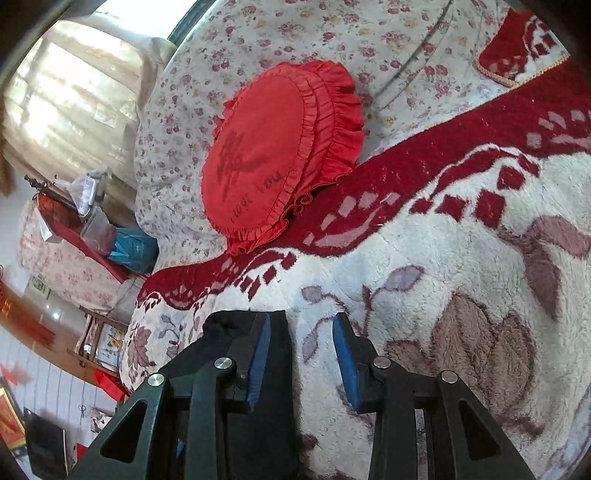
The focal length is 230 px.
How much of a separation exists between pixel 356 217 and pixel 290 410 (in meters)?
0.187

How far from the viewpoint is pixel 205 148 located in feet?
1.839

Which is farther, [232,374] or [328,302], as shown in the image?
[328,302]

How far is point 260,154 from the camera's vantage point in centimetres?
33.0

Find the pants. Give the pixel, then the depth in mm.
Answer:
[273,369], 183 mm

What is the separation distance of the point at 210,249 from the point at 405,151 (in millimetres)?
562

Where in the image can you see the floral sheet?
(388,44)

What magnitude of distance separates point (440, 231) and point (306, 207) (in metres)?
0.198

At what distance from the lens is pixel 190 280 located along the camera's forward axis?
1.905 feet

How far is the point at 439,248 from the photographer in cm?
13.4

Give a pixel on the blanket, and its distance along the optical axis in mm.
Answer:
(425, 295), 129 mm

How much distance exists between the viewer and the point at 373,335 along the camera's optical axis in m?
0.145

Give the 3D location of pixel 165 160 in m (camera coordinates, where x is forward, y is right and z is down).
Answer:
(0.610, -0.437, -0.336)

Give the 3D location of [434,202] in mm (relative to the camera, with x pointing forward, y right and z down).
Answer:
(152, 108, -46)

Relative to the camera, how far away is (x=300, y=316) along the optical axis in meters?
0.212

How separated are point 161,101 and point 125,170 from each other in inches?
26.42

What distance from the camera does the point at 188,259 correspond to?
66.1cm

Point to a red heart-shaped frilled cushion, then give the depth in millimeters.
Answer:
(281, 148), 312 millimeters

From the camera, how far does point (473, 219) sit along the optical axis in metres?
0.122

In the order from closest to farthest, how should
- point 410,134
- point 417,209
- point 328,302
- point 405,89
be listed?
1. point 417,209
2. point 328,302
3. point 410,134
4. point 405,89

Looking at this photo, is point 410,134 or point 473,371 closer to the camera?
point 473,371
